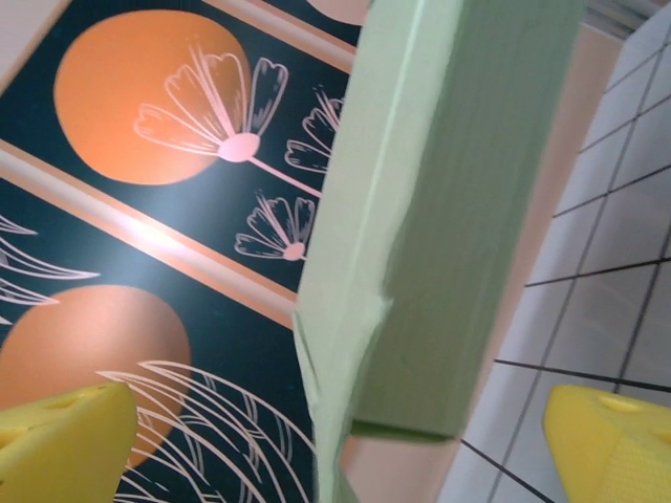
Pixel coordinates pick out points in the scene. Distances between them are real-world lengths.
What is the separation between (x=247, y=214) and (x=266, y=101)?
16.2 centimetres

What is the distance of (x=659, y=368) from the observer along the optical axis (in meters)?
0.27

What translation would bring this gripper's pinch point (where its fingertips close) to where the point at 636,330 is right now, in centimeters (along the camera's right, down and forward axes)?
(22.4, 2.3, 21.1)

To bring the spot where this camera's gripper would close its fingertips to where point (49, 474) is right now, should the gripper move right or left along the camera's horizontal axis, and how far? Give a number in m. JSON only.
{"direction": "left", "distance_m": 0.048}

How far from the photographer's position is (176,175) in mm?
543

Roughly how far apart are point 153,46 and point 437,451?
0.65 m

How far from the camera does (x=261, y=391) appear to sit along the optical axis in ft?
1.66

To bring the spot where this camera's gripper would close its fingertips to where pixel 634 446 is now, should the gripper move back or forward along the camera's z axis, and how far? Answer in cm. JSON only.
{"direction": "back", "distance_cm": 2.6}

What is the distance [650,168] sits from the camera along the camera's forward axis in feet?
1.27

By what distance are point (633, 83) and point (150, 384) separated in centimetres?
69.0

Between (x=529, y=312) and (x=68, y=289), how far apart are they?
55.2 centimetres

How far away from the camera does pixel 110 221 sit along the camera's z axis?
527mm

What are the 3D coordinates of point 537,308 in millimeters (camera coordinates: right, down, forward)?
(226, 61, 457)

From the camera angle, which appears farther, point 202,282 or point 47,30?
point 47,30

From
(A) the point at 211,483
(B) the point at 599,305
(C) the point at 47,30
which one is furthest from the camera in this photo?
(C) the point at 47,30

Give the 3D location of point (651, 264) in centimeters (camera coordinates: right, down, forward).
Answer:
(25.2, 0.9, 32.6)

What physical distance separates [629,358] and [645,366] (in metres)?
0.02

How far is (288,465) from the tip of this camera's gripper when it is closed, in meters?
0.46

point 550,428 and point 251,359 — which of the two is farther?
point 251,359

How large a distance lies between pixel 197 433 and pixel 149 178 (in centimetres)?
32.6

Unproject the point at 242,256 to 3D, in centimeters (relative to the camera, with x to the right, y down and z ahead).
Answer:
(-11.6, 0.3, 53.2)

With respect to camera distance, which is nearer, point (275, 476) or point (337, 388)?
point (337, 388)

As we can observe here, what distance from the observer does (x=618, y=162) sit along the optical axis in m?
0.44

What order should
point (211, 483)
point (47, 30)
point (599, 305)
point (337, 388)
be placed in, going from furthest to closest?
point (47, 30)
point (211, 483)
point (599, 305)
point (337, 388)

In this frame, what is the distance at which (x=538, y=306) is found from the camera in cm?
45.7

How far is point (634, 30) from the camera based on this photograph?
1.980 feet

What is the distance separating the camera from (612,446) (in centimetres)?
7.3
